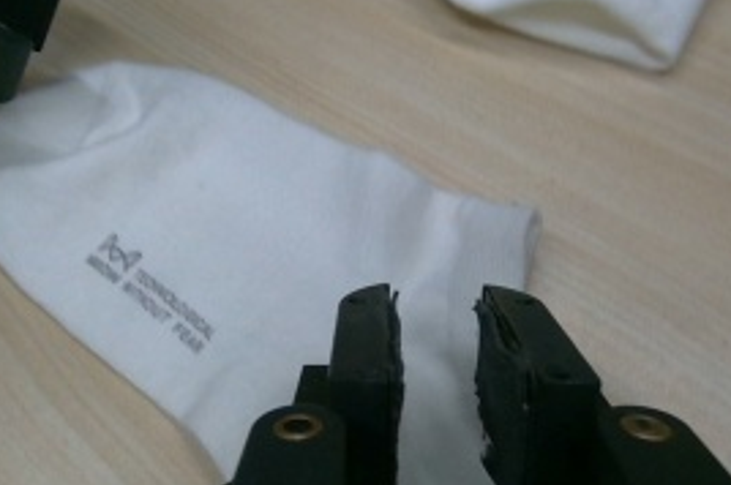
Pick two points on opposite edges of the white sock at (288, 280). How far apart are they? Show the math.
Actual size ≈ 8.1 cm
Edge pixels: (163, 409), (399, 167)
Size in pixels = √((399 - 163)² + (409 - 167)²) = 338 px
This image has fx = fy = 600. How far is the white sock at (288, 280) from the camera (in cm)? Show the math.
Distance from the camera = focal length · actual size / size in pixels = 600 · 8.1 / 338 = 14.4 cm
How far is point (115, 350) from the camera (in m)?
0.142
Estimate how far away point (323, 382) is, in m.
0.084
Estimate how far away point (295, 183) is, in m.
0.154
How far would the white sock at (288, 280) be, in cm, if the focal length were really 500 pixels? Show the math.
Distance from the camera = focal length · actual size / size in pixels = 500 · 8.1 / 338 = 12.0 cm
